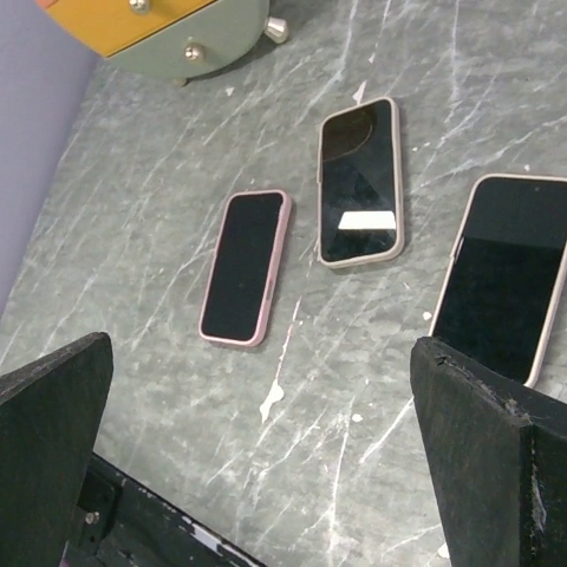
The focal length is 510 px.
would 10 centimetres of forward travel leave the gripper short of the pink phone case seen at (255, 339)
Yes

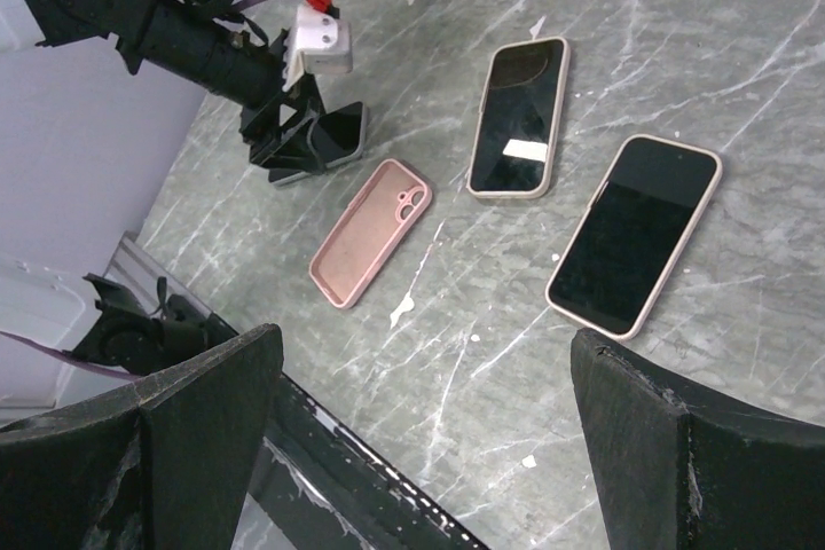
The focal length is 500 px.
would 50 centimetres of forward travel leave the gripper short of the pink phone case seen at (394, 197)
No

